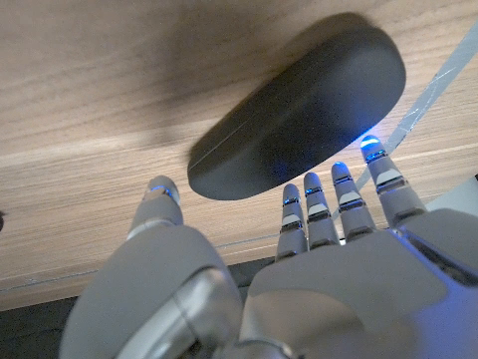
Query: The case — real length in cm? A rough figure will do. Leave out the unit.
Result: 15
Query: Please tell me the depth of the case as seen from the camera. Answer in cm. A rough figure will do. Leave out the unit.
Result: 12
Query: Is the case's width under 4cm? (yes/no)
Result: No
